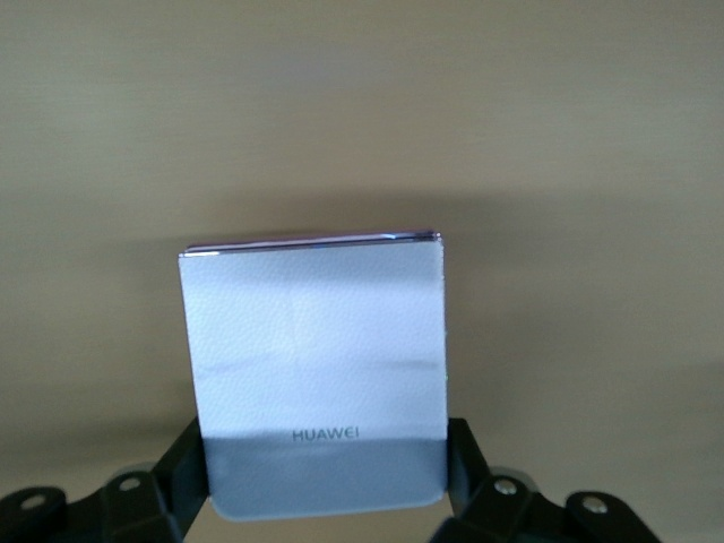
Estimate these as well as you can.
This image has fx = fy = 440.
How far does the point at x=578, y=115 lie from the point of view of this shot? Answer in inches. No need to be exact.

7 in.

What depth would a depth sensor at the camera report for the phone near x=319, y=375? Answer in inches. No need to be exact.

Somewhere near 5 in.

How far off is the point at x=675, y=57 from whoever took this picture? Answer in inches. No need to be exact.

The depth is 7 in.

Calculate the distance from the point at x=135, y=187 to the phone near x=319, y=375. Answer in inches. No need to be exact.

It comes to 4 in.

